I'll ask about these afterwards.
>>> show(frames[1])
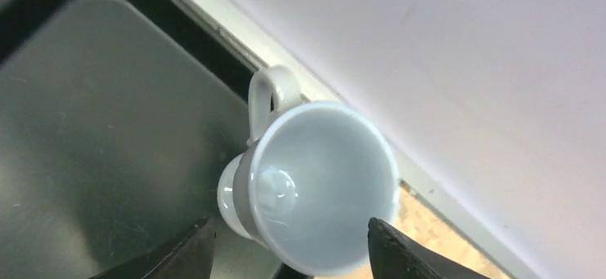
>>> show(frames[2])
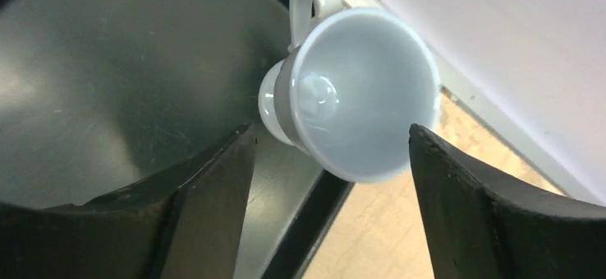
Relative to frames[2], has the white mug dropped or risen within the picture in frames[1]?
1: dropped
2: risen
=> 1
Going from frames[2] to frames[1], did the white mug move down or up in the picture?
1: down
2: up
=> 1
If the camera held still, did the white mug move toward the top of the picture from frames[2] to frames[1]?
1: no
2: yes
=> 1
